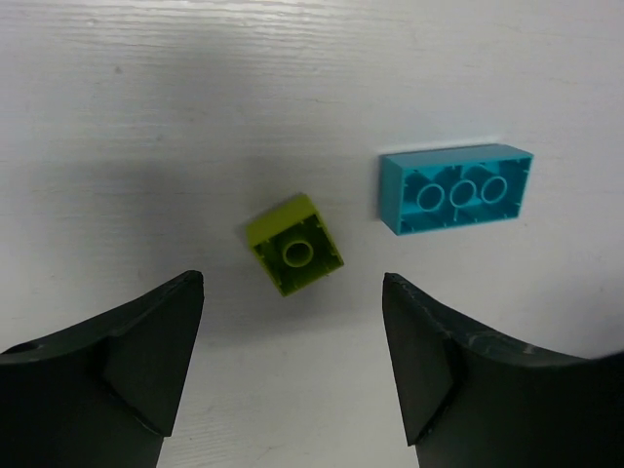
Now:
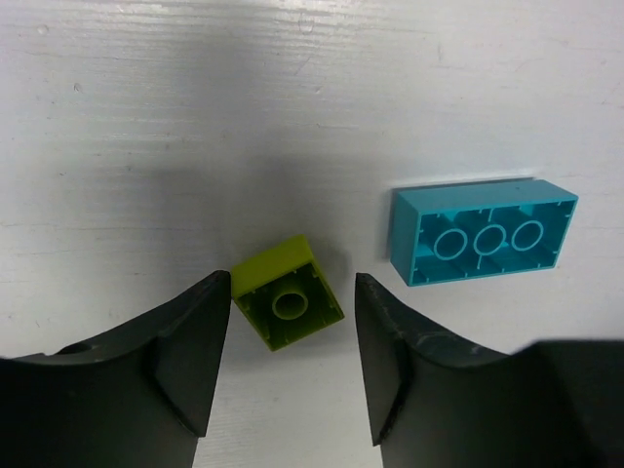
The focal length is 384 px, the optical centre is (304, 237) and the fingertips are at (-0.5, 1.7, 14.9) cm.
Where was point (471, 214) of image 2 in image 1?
[446, 171]
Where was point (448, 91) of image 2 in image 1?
[422, 69]
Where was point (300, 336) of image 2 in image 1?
[307, 282]
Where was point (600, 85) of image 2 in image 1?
[547, 63]
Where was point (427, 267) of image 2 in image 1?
[412, 218]
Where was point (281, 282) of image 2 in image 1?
[290, 233]
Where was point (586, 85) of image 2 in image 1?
[535, 63]
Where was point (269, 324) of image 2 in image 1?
[280, 271]
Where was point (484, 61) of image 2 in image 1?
[451, 44]
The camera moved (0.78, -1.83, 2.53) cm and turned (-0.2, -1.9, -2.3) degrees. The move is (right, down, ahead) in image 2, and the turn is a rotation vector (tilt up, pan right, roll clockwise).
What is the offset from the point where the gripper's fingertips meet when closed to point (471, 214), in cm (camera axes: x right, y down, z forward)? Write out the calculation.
Match in image 1: (446, 171)
Lens distortion: small
With the camera's turn undone = (446, 171) rotated by (0.2, 1.9, 2.3) degrees = (463, 175)
Shift in y = 175 − 214 = -39 px
Pixels from centre = 175 − 237 = -62 px
Depth = (focal length × move down − pixels from centre × move ahead) / shift = (384 × (-1.83) − (-62) × 2.53) / (-39) = (-702.72 − (-156.86)) / (-39) = -545.86 / (-39) = 14.0 cm
Right of the camera = (x − centre x) × depth / focal length = (471 − 304) × 14.0 / 384 = 6.1 cm
Down from the camera = (y − centre y) × depth / focal length = (214 − 237) × 14.0 / 384 = -0.8 cm
Offset = (right, down, depth) − fingertips = (6.1, -0.8, 14.0) − (-0.5, 1.7, 14.9) = (6.6, -2.5, -0.9) cm
Would closing now pinch that exact spot? no
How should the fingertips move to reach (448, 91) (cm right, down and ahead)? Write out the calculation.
Match in image 1: (422, 69)
Lens distortion: small
With the camera's turn undone = (422, 69) rotated by (0.2, 1.9, 2.3) degrees = (443, 71)
Shift in y = 71 − 91 = -20 px
Pixels from centre = 71 − 237 = -166 px
Depth = (focal length × move down − pixels from centre × move ahead) / shift = (384 × (-1.83) − (-166) × 2.53) / (-20) = (-702.72 − (-419.98)) / (-20) = -282.74 / (-20) = 14.1 cm
Right of the camera = (x − centre x) × depth / focal length = (448 − 304) × 14.1 / 384 = 5.3 cm
Down from the camera = (y − centre y) × depth / focal length = (91 − 237) × 14.1 / 384 = -5.4 cm
Offset = (right, down, depth) − fingertips = (5.3, -5.4, 14.1) − (-0.5, 1.7, 14.9) = (5.8, -7.1, -0.8) cm
Would closing now pinch that exact spot? no
